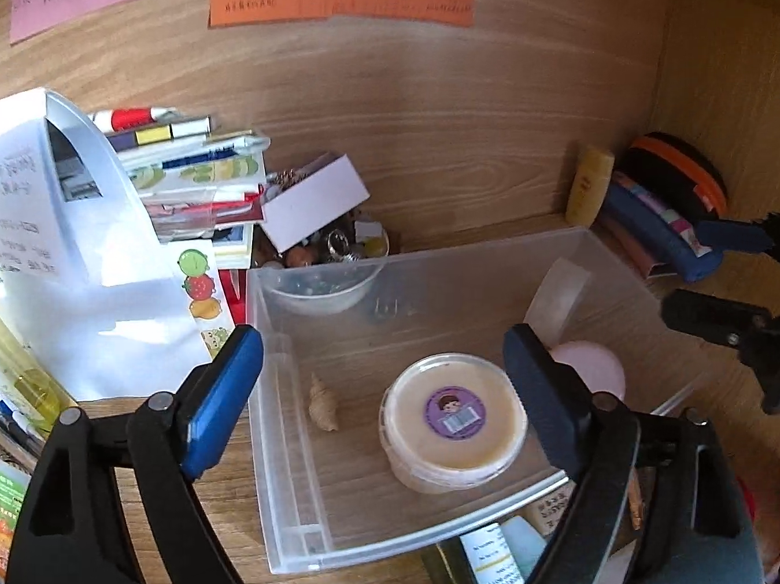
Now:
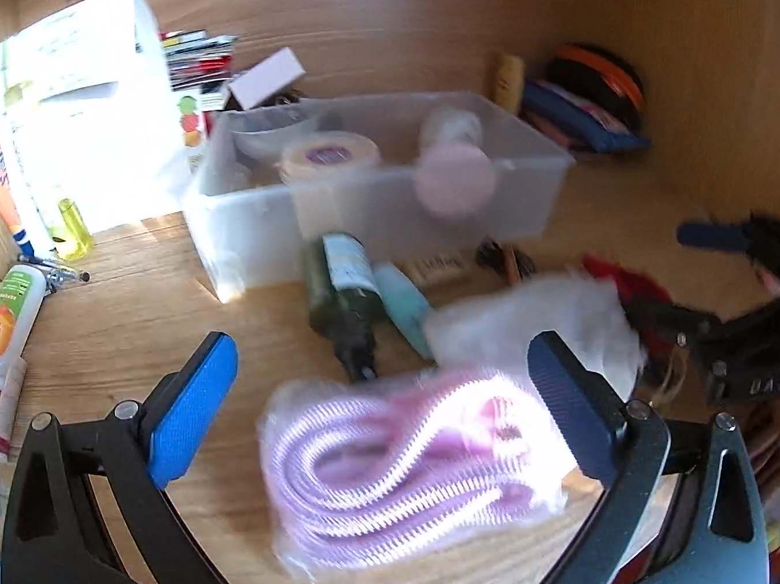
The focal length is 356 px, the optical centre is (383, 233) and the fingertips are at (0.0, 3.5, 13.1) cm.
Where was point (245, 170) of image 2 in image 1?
[285, 339]
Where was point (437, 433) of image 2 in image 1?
out of view
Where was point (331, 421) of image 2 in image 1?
out of view
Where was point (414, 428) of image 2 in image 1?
out of view
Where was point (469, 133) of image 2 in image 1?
[583, 294]
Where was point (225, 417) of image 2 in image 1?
out of view
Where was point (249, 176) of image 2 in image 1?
[291, 346]
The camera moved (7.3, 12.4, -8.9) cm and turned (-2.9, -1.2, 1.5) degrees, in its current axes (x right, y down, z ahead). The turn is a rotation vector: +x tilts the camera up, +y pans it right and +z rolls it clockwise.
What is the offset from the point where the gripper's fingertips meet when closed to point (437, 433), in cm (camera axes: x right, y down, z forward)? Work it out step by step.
In image 1: out of view, so can't triangulate
Depth by eye ≈ 11.6 cm
Right of the camera ≈ 2.0 cm
Down from the camera ≈ 7.4 cm
Offset = (right, down, depth) − fingertips = (2.0, 7.4, 11.6) − (0.0, 3.5, 13.1) = (2.0, 3.9, -1.5) cm
Between the fingers? no
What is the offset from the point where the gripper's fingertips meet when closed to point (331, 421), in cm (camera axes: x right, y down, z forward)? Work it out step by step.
In image 1: out of view, so can't triangulate
Depth by eye ≈ 12.4 cm
Right of the camera ≈ -2.0 cm
Down from the camera ≈ 7.4 cm
Offset = (right, down, depth) − fingertips = (-2.0, 7.4, 12.4) − (0.0, 3.5, 13.1) = (-2.0, 3.9, -0.7) cm
Between the fingers? no
